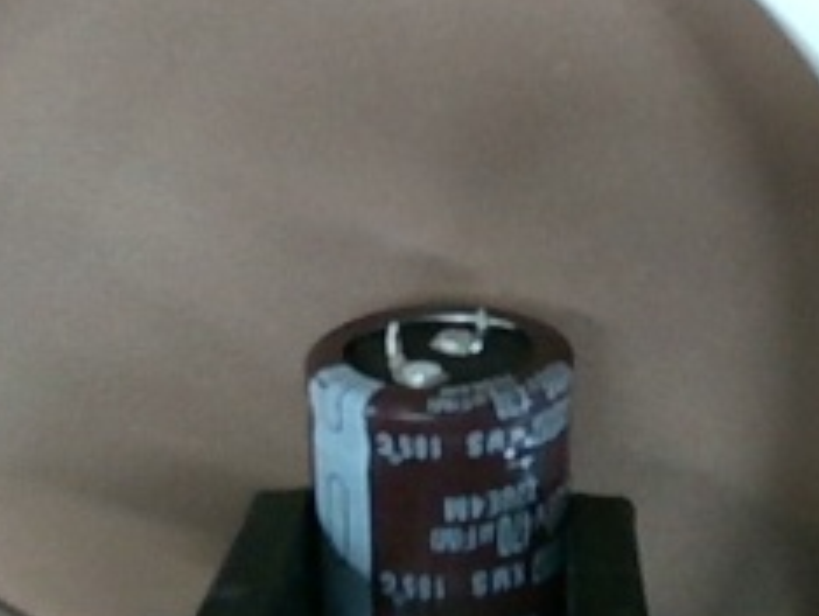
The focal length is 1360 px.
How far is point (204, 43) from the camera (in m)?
0.167
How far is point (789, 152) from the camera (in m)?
0.169
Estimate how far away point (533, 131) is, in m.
0.169
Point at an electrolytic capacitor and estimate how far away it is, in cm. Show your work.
Location: (435, 407)
Edge pixels: (327, 546), (561, 546)
Size in the image = 561 - 327 = 234 px
Physical size ~ 2.6 cm
Distance from the camera = focal length * physical size / size in the image = 1360 * 2.6 / 234 = 15.1 cm
